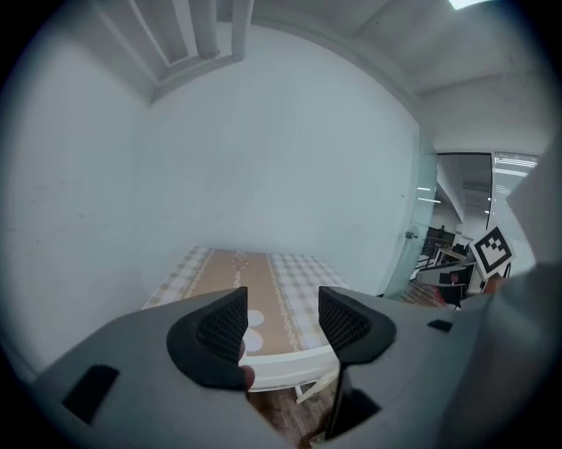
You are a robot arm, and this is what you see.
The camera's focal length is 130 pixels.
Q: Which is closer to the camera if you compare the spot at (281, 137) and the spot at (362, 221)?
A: spot at (281, 137)
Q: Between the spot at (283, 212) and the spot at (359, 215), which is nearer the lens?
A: spot at (283, 212)
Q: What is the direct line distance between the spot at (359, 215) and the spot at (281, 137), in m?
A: 0.841
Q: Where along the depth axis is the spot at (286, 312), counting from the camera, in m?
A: 0.391
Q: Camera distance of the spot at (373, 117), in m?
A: 0.852
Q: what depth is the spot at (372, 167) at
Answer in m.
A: 0.959
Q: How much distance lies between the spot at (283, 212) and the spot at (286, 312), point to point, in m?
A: 0.578
